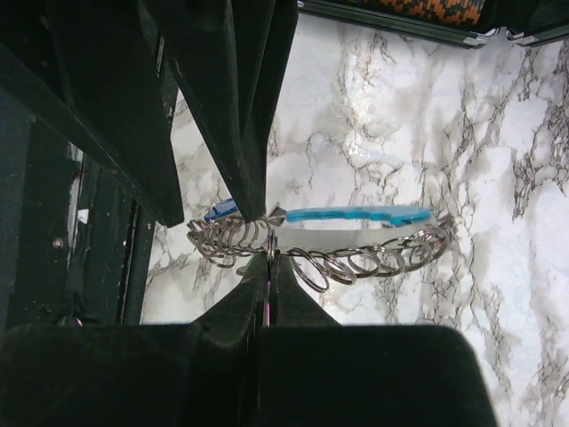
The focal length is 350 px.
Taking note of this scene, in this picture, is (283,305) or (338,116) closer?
(283,305)

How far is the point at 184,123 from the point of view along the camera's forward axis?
37.2cm

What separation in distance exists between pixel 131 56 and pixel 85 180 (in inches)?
12.32

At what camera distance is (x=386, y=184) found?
36.9 centimetres

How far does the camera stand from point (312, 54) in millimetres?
359

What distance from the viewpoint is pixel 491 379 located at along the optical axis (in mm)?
384

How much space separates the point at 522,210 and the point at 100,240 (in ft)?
1.511

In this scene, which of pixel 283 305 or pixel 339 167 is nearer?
pixel 283 305

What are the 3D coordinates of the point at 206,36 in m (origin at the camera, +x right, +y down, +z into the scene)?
(-0.017, -0.039, 0.075)

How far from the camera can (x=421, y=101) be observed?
0.358 metres

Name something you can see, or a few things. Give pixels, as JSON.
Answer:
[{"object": "bright blue segment", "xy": [356, 215]}, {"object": "keyring", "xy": [373, 233]}]

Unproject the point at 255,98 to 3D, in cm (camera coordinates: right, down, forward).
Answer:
(-1.1, -4.2, 12.5)

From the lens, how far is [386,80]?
358 mm

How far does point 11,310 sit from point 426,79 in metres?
0.527

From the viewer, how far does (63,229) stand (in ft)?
1.268

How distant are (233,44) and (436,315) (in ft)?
1.243

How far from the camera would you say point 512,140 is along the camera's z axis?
35.8cm

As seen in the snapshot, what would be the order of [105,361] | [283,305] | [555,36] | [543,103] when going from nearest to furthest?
[105,361] → [283,305] → [555,36] → [543,103]
